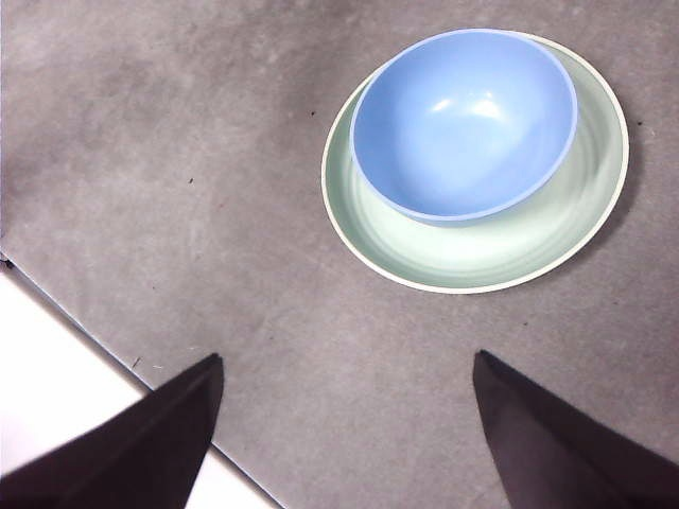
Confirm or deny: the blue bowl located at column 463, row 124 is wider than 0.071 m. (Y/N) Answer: Y
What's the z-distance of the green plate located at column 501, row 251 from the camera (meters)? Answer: 0.316 m
